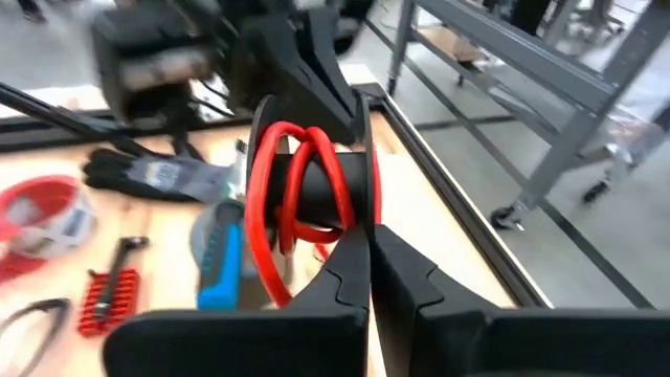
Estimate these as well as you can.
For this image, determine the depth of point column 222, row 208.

That's 34.9 cm.

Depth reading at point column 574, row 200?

About 168.3 cm from the camera.

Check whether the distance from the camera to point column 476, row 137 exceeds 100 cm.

yep

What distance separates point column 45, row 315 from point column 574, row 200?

Around 201.3 cm, point to point.

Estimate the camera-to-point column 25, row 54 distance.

I'd say 222.7 cm.

